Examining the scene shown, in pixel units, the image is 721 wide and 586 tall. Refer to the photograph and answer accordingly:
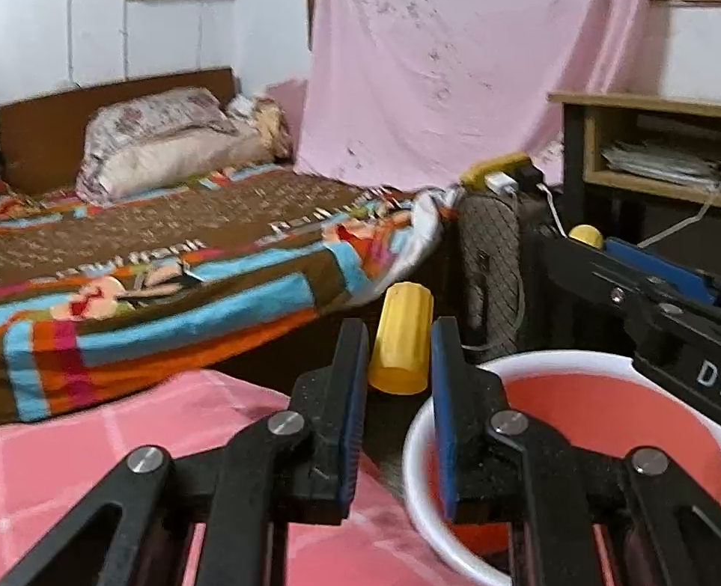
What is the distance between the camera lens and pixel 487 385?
0.094 meters

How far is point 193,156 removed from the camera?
6.276 ft

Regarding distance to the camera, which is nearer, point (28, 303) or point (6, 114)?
point (28, 303)

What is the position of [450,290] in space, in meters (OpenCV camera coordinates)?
(0.193, -0.003, 0.985)

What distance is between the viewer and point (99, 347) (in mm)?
601

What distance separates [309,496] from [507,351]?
929 mm

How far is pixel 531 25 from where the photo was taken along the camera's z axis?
98.7cm

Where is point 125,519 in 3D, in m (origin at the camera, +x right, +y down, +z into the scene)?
(-0.038, 0.038, 0.061)

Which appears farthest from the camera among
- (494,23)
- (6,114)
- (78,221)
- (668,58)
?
(6,114)

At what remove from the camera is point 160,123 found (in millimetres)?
1891

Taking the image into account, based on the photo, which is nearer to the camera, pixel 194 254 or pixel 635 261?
pixel 635 261

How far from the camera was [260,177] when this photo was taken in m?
1.825

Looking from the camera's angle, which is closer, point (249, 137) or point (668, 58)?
point (668, 58)

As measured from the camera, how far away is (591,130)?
2.128ft

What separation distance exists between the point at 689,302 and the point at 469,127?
1286mm

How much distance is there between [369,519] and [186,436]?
132mm

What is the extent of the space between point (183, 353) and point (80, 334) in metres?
0.166

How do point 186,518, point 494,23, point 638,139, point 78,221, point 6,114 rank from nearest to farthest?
point 186,518 → point 638,139 → point 494,23 → point 78,221 → point 6,114

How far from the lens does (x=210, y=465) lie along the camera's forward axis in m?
0.080

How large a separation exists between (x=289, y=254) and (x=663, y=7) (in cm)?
100.5

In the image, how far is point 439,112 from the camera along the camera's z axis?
53.27 inches

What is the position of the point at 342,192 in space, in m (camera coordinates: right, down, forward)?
(-0.059, -0.320, 1.453)

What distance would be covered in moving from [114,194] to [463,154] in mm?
1402
